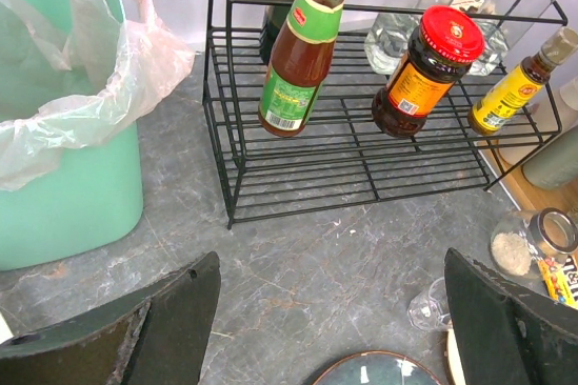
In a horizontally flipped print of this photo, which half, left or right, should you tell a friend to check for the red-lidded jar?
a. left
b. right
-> a.
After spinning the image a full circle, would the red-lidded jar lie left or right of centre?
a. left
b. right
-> b.
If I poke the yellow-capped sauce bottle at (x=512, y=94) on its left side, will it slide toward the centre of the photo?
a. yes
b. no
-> b.
